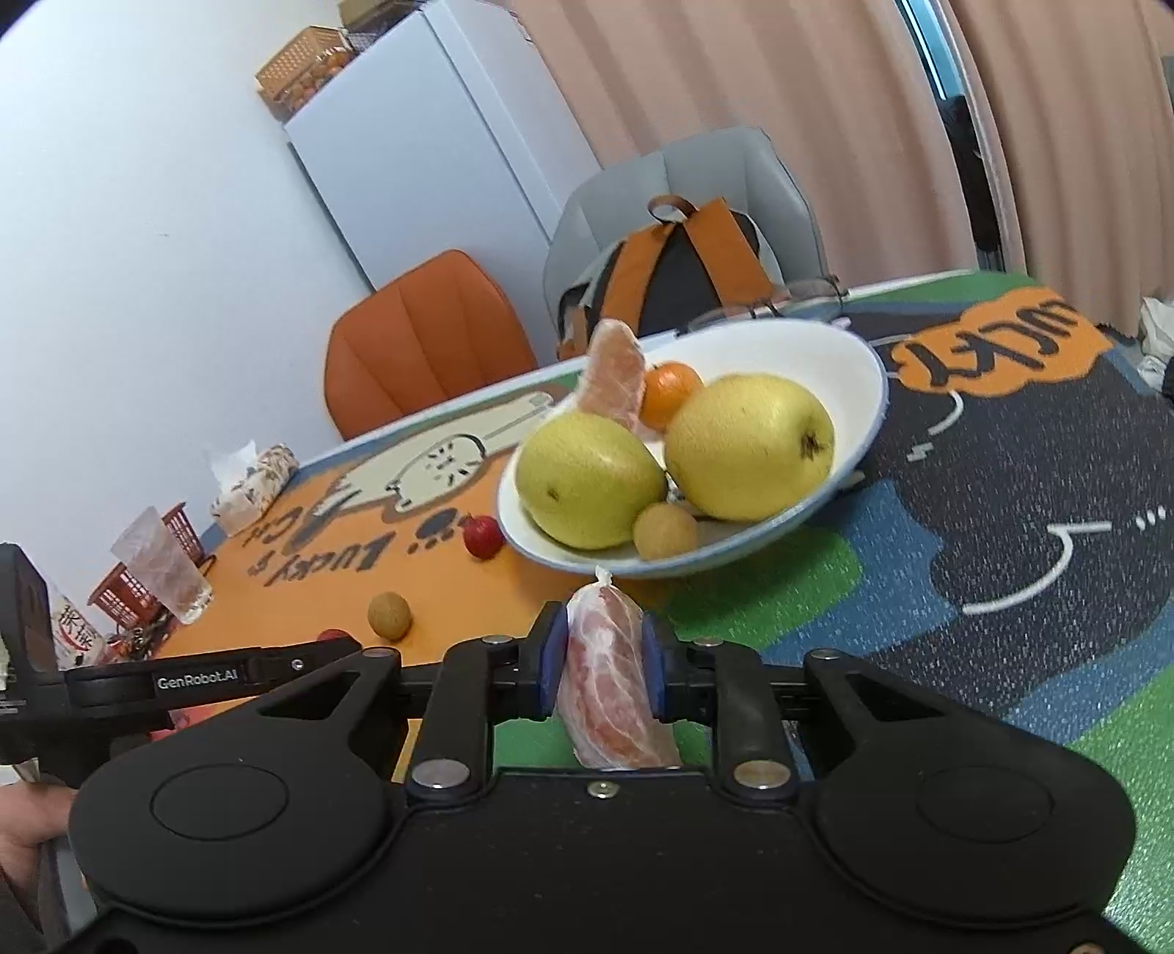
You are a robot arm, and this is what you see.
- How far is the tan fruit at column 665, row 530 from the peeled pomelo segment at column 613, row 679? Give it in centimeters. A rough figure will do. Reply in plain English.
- Straight-line distance, the tan fruit at column 665, row 530 to the peeled pomelo segment at column 613, row 679: 11 cm.
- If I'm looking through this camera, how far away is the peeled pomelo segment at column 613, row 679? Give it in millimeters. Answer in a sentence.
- The camera sees the peeled pomelo segment at column 613, row 679 at a depth of 114 mm.
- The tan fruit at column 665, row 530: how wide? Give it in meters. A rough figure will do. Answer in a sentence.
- From the image, the width of the tan fruit at column 665, row 530 is estimated at 0.03 m.
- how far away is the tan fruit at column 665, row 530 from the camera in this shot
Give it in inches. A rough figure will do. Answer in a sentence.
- Seen from the camera, the tan fruit at column 665, row 530 lies at a depth of 8 in.
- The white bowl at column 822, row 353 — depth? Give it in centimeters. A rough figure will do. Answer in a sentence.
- In camera coordinates, the white bowl at column 822, row 353 has a depth of 27 cm.
